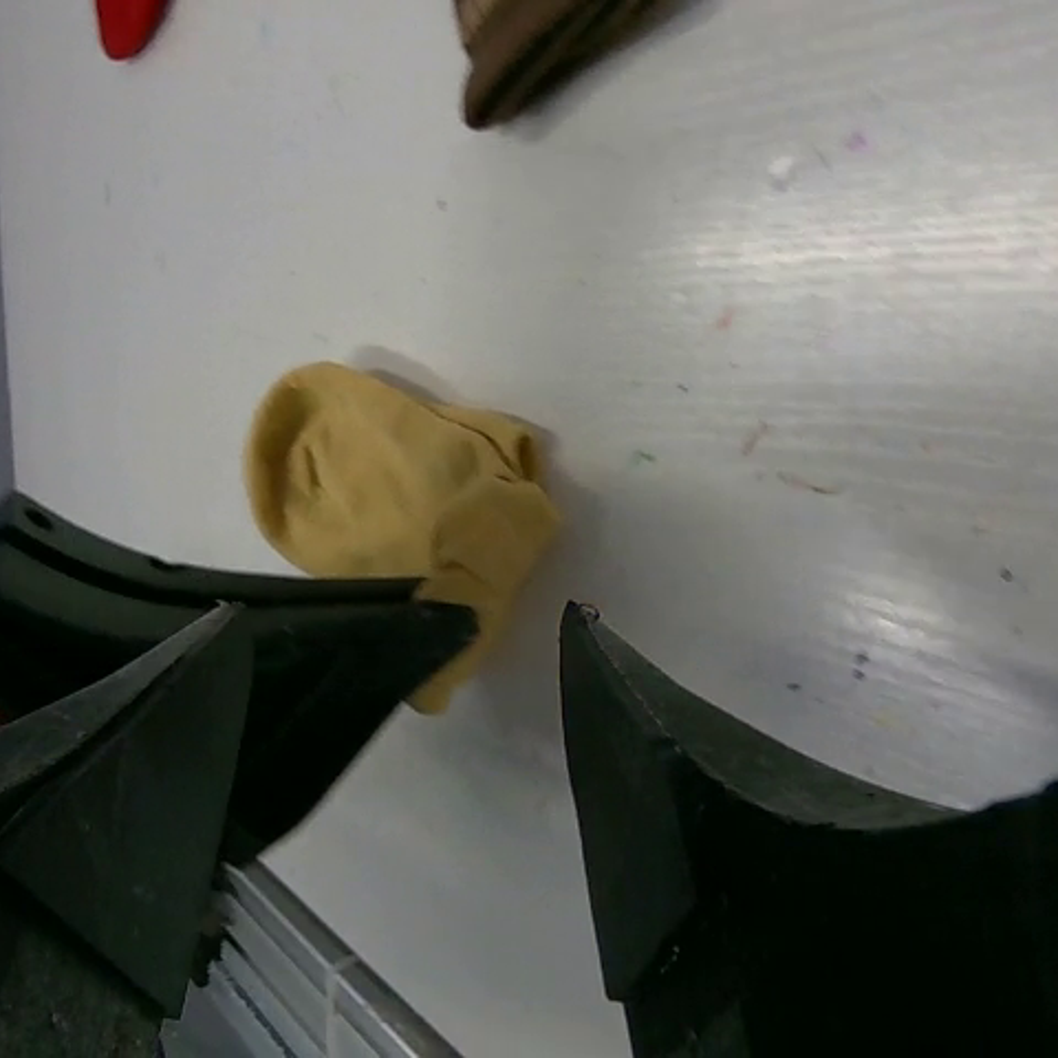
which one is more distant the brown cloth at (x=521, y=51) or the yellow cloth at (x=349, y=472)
The yellow cloth.
